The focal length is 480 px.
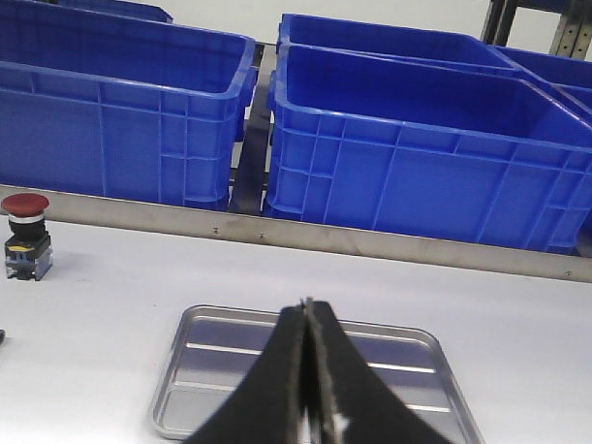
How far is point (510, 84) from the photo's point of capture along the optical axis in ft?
2.669

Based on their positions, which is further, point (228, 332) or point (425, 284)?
point (425, 284)

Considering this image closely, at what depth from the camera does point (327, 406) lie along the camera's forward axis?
0.074 meters

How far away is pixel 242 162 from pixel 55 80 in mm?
279

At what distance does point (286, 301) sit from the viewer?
492 mm

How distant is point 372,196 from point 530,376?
252 millimetres

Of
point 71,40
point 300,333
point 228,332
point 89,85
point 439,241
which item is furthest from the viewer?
point 71,40

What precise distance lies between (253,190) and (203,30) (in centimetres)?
30.8

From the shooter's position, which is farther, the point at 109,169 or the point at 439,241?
the point at 439,241

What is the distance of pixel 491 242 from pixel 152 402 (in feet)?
1.499

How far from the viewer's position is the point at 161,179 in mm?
569

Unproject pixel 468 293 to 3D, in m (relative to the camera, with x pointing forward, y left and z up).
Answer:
(0.561, -0.201, -0.083)

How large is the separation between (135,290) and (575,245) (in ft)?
1.858

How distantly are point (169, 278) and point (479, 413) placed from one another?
12.31 inches

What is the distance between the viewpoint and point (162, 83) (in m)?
0.803

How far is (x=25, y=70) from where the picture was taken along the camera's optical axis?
0.500 meters

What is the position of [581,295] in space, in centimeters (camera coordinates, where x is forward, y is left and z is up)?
(59.6, -35.3, -9.0)

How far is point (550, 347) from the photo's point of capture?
486 mm

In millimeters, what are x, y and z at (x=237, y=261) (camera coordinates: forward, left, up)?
(550, 67, -45)

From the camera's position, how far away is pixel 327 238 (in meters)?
0.601

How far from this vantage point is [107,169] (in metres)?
0.562

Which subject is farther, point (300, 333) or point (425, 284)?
point (425, 284)

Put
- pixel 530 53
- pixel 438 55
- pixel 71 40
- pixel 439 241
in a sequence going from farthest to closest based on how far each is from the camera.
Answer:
pixel 438 55 → pixel 530 53 → pixel 71 40 → pixel 439 241
